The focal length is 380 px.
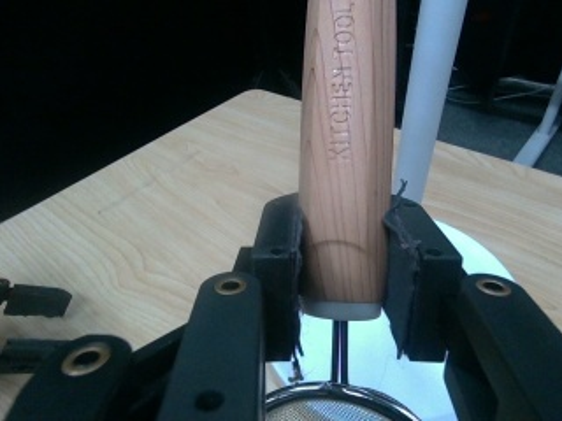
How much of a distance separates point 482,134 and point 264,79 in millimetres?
907

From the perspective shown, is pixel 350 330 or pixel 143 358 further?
pixel 350 330

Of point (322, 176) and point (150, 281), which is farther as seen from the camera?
point (150, 281)

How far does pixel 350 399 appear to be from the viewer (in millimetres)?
87

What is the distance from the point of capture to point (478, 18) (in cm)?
154.7

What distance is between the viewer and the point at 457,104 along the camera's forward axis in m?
1.71

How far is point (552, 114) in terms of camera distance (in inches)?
53.62

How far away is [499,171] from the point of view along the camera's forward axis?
16.59 inches

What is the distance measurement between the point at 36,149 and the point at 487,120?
1661 millimetres

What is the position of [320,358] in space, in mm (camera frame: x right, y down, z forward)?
(28, 105, 269)

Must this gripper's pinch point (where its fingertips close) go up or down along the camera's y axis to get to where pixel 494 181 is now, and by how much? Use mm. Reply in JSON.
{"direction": "up", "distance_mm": 39}

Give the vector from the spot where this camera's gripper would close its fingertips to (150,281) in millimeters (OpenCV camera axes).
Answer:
(-134, 59, 245)

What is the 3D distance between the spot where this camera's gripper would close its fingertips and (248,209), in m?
0.31

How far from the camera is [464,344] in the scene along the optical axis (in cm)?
6.9

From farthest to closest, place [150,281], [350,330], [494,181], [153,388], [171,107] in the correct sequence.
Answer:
[171,107] → [494,181] → [150,281] → [350,330] → [153,388]

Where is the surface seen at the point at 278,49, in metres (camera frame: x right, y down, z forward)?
(-0.008, -0.622, 1.475)

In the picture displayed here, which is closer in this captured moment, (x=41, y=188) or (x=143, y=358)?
(x=143, y=358)

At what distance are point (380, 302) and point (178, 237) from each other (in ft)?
1.09

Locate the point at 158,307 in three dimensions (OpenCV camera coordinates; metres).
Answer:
(-0.104, 0.084, 0.333)

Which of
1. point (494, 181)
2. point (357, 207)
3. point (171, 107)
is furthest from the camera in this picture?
point (171, 107)

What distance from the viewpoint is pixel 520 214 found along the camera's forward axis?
367 mm

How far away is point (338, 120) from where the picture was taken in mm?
89

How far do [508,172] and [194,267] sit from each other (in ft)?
1.17

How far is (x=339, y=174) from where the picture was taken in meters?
0.09

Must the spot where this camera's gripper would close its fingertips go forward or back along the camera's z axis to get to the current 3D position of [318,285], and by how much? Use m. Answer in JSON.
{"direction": "back", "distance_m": 0.019}

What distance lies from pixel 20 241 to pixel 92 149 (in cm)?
93.6

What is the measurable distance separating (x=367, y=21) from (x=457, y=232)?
302 mm
